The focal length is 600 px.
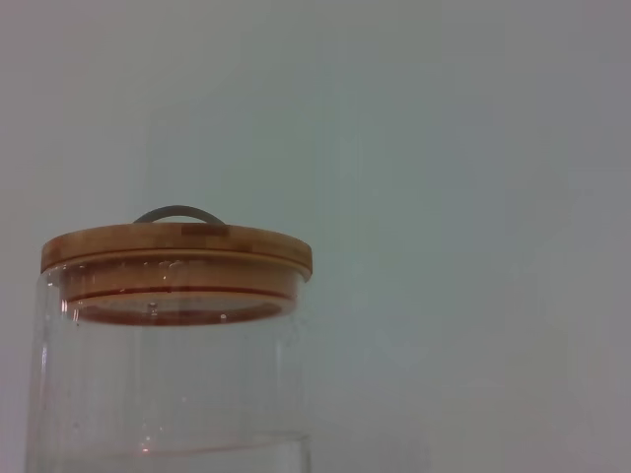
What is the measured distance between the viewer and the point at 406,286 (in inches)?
18.51

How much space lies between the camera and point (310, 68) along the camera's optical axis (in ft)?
1.67

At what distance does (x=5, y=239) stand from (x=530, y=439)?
0.42m

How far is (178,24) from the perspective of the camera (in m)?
0.52

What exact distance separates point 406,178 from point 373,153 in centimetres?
3.5

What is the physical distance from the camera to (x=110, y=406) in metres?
0.33

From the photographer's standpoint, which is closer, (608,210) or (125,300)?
(125,300)

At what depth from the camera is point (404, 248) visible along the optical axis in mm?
476

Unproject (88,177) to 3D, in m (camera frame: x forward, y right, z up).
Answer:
(0.490, -0.190, 0.049)

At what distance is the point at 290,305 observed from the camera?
1.122ft

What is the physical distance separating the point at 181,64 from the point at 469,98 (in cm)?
24.5

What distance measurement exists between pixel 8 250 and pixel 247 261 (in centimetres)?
26.3

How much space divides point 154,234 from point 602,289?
1.145 feet

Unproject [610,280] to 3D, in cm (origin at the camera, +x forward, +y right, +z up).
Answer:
(46.5, 22.3, -3.3)

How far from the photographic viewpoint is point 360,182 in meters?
0.49

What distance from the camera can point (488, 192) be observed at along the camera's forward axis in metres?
0.48

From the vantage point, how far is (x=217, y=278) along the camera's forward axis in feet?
0.96

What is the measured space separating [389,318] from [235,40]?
0.885ft

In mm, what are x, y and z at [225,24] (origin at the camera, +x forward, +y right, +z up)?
(518, -83, 184)

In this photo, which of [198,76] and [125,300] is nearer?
[125,300]
